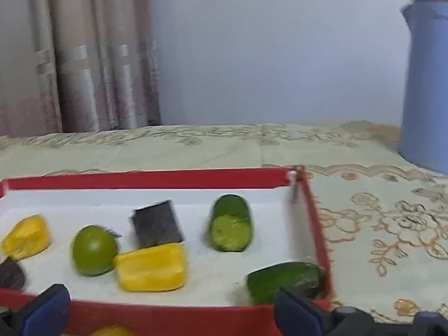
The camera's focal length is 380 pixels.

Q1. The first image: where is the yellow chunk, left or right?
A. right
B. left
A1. B

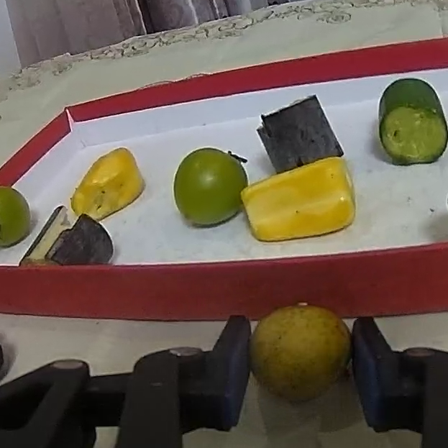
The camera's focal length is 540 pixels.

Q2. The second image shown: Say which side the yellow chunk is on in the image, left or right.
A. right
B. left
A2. A

